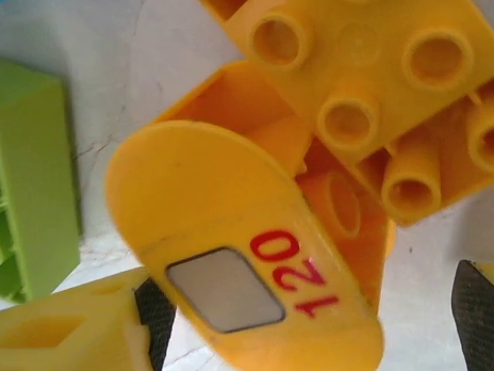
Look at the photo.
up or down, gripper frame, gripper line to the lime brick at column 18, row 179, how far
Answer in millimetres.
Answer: up 20 millimeters
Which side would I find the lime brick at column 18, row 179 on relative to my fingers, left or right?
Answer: left
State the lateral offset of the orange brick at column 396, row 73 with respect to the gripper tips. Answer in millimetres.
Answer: right 12 millimeters
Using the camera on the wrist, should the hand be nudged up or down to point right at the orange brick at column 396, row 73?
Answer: up
